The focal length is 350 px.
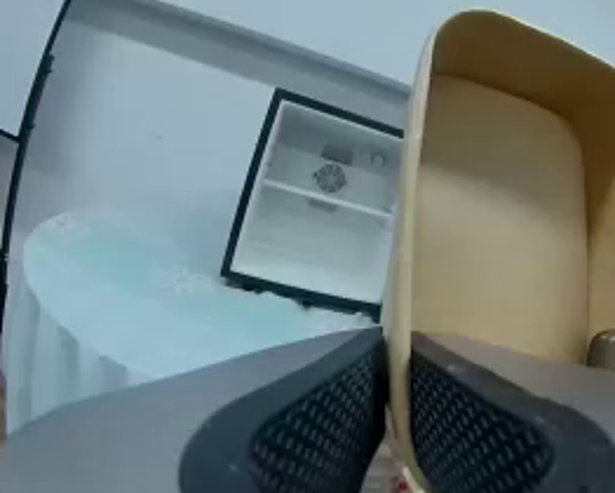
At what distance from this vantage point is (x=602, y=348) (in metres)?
0.12

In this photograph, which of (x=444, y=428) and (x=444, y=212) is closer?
(x=444, y=428)

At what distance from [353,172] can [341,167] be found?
3.8cm

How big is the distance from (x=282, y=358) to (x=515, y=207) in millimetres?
111

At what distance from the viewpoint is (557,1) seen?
3.517ft

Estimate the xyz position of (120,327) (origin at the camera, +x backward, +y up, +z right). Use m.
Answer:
(-0.667, -0.157, -0.343)

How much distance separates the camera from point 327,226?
1.07m

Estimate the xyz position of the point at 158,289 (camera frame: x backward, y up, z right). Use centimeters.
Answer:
(-81.6, -10.3, -33.0)

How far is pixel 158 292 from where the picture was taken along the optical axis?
808 mm

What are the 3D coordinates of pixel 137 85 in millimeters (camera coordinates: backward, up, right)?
(-1359, 617, -734)

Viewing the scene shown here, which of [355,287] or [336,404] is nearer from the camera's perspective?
[336,404]

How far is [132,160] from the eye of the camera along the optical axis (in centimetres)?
143.1

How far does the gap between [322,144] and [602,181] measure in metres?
0.93

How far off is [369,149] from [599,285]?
0.93 m

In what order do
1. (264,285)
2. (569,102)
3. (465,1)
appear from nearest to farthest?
(569,102) < (264,285) < (465,1)

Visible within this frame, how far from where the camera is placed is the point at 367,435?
102 millimetres

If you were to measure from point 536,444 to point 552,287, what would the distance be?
0.359 ft

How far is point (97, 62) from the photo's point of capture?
1.34 metres

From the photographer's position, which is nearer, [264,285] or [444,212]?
[444,212]

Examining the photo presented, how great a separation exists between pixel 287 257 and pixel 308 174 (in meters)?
0.24

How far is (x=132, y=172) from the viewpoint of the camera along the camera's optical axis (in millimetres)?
1442

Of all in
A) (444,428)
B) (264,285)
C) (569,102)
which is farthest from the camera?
(264,285)

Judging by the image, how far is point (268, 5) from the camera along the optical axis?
1.15m
